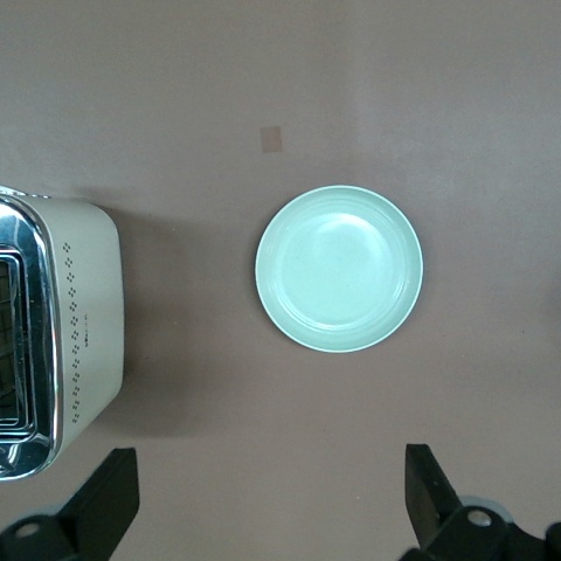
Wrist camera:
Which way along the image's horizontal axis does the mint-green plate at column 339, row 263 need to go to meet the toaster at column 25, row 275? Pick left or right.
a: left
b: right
a
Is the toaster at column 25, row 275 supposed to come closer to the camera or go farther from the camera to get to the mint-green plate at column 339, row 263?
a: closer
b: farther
b
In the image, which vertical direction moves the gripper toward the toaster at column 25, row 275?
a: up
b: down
a
